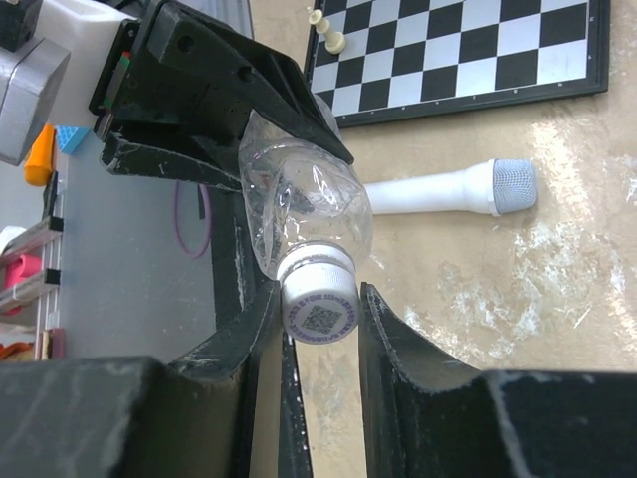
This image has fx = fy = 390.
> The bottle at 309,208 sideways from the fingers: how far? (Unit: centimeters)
0.6 centimeters left
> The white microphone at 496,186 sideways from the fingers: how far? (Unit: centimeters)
13.8 centimeters right
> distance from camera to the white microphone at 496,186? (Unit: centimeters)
Approximately 31.5 centimeters
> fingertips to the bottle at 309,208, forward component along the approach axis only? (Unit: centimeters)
Approximately 3.5 centimeters
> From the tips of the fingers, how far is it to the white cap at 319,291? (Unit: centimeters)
Approximately 1.9 centimeters
